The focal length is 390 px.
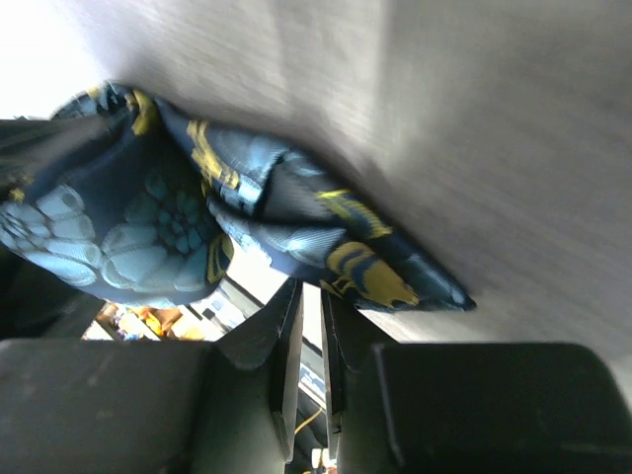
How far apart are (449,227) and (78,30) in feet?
0.49

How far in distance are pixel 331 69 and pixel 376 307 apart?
6.2cm

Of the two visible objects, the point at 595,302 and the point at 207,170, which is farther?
the point at 207,170

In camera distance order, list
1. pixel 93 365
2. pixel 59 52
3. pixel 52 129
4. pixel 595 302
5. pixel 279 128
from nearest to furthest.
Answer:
pixel 93 365 → pixel 595 302 → pixel 279 128 → pixel 52 129 → pixel 59 52

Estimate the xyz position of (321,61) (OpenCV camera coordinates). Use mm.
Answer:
(1, -31, 68)

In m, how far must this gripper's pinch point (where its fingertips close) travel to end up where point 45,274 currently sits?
0.11

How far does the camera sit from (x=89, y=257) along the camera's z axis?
0.382ft

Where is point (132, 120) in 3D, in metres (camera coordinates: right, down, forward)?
(-0.059, -0.037, 0.123)

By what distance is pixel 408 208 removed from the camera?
83 millimetres

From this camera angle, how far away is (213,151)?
0.11m

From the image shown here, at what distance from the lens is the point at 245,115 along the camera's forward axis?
10.2 centimetres

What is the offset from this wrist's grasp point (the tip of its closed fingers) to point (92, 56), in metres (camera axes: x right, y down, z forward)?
(-0.086, -0.089, 0.001)

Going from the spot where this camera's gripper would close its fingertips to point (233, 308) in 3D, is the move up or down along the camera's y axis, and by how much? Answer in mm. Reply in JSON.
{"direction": "down", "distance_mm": 71}

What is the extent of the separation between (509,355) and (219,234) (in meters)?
0.12

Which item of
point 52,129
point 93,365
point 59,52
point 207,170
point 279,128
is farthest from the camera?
point 59,52

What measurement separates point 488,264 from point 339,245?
33 mm

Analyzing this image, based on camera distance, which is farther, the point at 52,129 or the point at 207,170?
the point at 52,129

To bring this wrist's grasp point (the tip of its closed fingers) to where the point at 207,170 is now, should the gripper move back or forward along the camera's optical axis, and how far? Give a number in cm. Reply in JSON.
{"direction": "back", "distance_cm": 3.5}

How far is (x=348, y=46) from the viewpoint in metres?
0.06

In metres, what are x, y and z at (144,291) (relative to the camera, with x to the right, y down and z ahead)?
(-0.060, 0.019, 0.133)

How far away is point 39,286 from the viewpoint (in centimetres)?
15.0

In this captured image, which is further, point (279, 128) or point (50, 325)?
point (50, 325)

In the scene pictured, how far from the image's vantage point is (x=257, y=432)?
0.206ft

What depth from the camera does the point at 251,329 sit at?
0.09 metres

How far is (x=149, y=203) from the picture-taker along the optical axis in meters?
0.12

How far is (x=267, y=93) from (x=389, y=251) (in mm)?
46

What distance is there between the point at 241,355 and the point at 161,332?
3.35 metres
